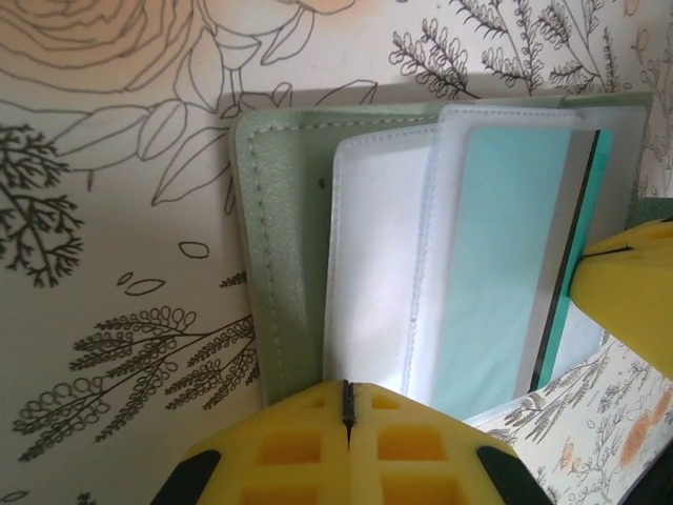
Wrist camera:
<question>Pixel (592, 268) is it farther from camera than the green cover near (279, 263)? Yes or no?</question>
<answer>yes</answer>
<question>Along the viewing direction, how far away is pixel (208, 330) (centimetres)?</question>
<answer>7.8 centimetres</answer>
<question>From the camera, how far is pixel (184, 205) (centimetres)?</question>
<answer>7.0 centimetres</answer>
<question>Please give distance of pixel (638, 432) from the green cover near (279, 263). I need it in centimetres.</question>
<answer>30.9 centimetres</answer>
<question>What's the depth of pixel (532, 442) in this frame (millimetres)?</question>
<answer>177 millimetres</answer>
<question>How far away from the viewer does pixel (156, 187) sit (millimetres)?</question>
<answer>67 millimetres</answer>
